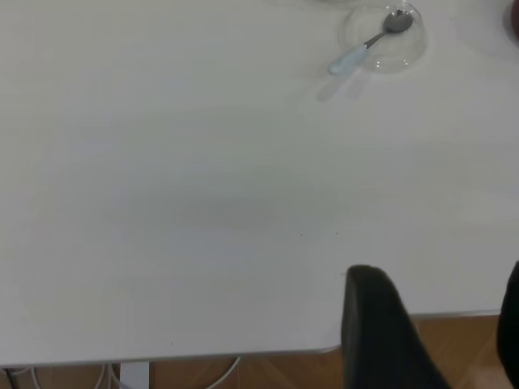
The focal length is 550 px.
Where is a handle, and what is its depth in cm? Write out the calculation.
Position in the image: (348, 62)
Edge pixels: (330, 73), (366, 52)
Size in pixels = √((366 − 330)² + (73 − 52)²) = 42 px
Actual size ≈ 4.4 cm
Depth = focal length × actual size ÷ size in pixels = 550 × 4.4 ÷ 42 = 57.6 cm
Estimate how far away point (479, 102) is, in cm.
54.3
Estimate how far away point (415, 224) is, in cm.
49.1
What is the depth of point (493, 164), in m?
0.515
